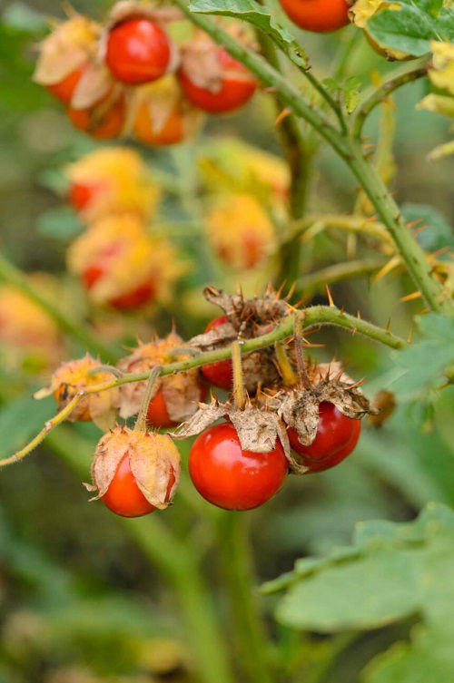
Input: Grasp planning: width of the ripe red fruit at x=234, y=470? Answer in centimetres.
Output: 1.7 cm
Input: How long is the berry cluster at x=248, y=430 physically? Answer in centimetres.
Output: 6.0 cm
Input: Camera-to-branch at x=386, y=92 range? Answer in centimetres.
Output: 24.7 cm
